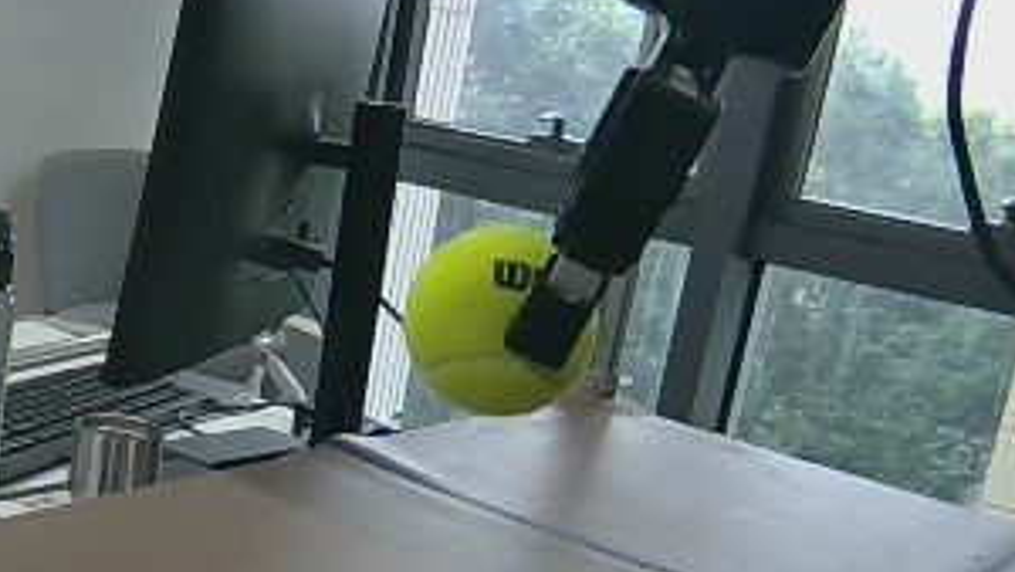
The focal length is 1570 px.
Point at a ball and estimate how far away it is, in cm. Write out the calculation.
Position in the image: (471, 282)
Opposite edges: (447, 242), (543, 405)
Span in the image = √((543 - 447)² + (405 - 242)²) = 189 px
Physical span ≈ 6.2 cm
Distance from the camera = focal length · physical span / span in the image = 1570 · 6.2 / 189 = 51.5 cm
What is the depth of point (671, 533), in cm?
103.7
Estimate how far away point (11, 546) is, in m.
0.818
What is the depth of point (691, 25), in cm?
47.2
